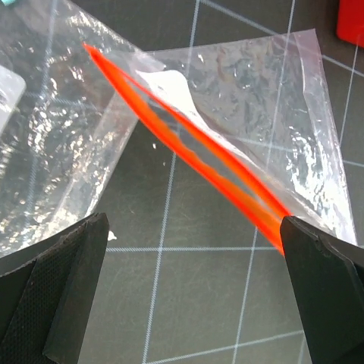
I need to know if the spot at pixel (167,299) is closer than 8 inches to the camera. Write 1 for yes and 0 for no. 0
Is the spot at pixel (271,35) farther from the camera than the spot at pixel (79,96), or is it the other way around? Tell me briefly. The spot at pixel (271,35) is more distant.
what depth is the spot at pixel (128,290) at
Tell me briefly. 10.0 inches.
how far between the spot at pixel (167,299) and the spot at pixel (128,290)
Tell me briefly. Approximately 1.6 inches.
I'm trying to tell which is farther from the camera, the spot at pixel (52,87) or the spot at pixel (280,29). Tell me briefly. Farther: the spot at pixel (280,29)
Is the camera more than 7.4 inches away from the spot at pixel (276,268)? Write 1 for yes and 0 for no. 1
